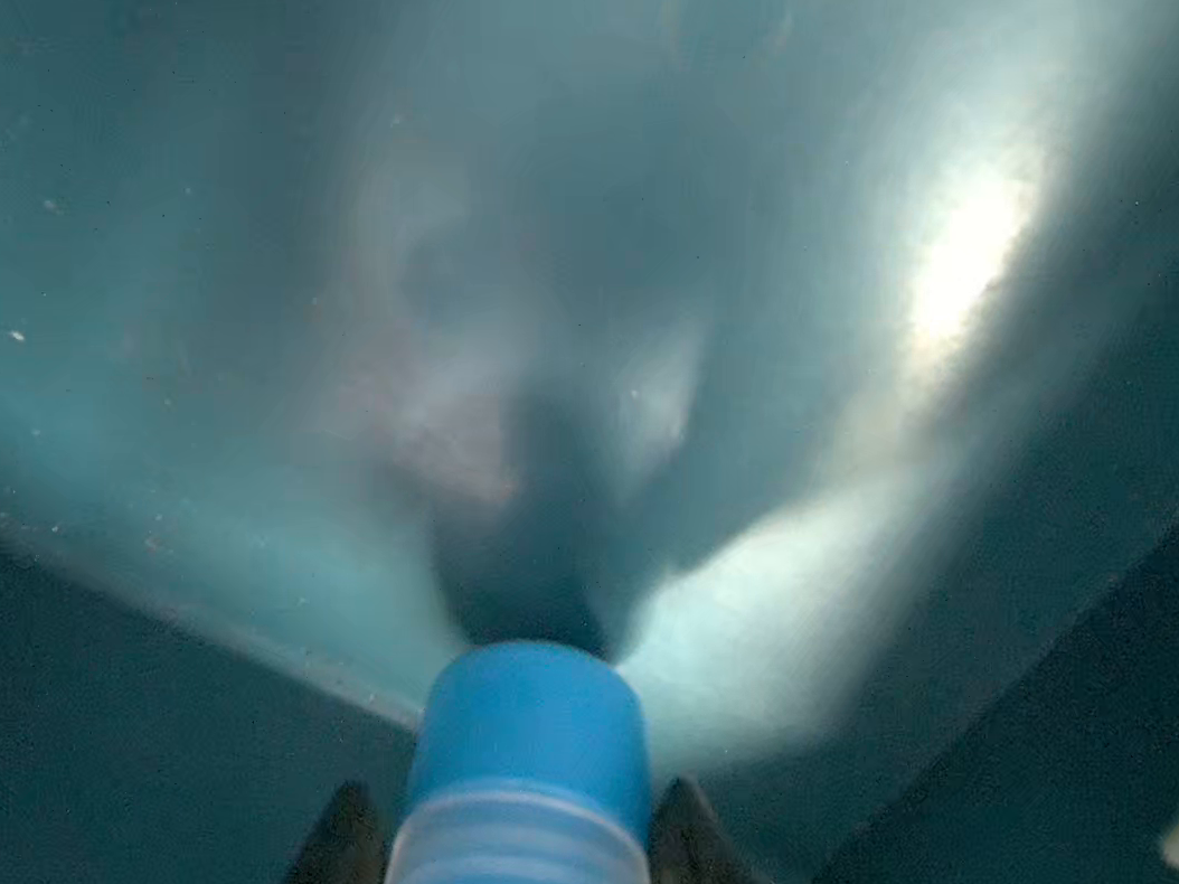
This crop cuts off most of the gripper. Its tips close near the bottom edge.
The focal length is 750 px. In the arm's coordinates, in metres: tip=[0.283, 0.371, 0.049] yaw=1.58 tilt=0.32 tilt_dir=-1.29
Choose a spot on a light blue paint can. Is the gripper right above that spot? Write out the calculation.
Light blue paint can: pixel (524, 842)
Spot straight below the gripper: (507, 835)
Gap right in the image: about 0.005 m
Gap up in the image: about 0.014 m
Image right, in the arm's axes = (cos(yaw), sin(yaw)) = (cos(1.58), sin(1.58)) = (-0.009, 1.000)
Image up, in the arm's axes = (-sin(yaw), cos(yaw)) = (-1.000, -0.009)
Move = gap right * image right + gap up * image up = 0.005 * (-0.009, 1.000) + 0.014 * (-1.000, -0.009) = (-0.014, 0.005) m
Target = tip + move = (0.283, 0.371) + (-0.014, 0.005) = (0.269, 0.376) m
Length of the move = sqrt((-0.014)^2 + 0.005^2) = 0.015 m
Lined up (within 0.02 m)? 0.015 < 0.02, so yes
